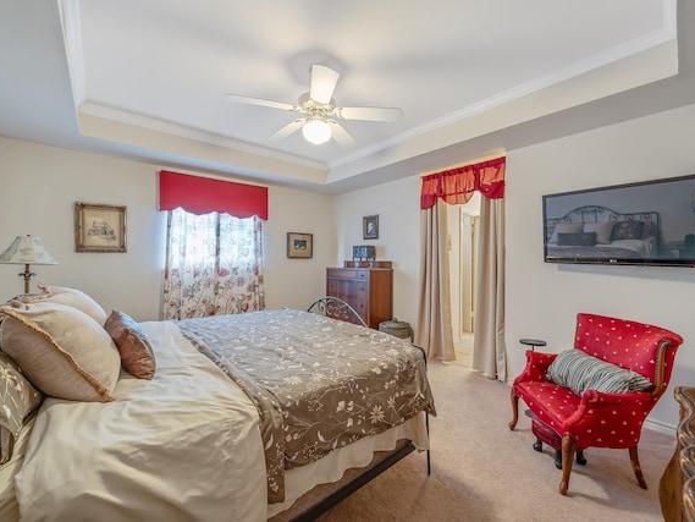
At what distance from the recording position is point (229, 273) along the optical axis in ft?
14.7

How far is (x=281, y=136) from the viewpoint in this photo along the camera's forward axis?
9.11 ft

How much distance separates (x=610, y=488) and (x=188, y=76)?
13.1 feet

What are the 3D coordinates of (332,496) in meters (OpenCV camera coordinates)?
(-0.06, 1.10, 1.44)

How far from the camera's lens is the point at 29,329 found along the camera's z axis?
114 centimetres

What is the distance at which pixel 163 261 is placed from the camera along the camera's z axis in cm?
401

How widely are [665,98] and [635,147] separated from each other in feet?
1.29

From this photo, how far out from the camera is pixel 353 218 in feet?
17.0

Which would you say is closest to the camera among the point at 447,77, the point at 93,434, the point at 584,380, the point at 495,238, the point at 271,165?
the point at 93,434

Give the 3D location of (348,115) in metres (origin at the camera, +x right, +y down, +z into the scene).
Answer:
(0.02, -1.11, 2.35)

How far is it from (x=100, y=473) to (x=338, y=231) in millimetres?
4759

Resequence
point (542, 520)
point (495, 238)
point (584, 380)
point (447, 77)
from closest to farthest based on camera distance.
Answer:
point (542, 520)
point (584, 380)
point (447, 77)
point (495, 238)

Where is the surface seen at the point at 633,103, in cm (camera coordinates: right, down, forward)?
(209, -115, 218)

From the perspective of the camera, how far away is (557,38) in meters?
1.94

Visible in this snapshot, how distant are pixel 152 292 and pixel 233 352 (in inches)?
107

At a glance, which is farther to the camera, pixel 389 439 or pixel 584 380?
pixel 584 380

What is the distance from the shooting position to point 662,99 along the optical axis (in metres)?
2.12

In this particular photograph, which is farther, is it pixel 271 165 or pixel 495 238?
pixel 271 165

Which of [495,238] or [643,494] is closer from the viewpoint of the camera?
[643,494]

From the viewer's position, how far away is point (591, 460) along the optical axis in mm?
1998

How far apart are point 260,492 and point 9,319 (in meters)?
1.09

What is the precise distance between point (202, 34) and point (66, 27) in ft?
2.32

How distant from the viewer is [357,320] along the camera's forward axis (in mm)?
4498
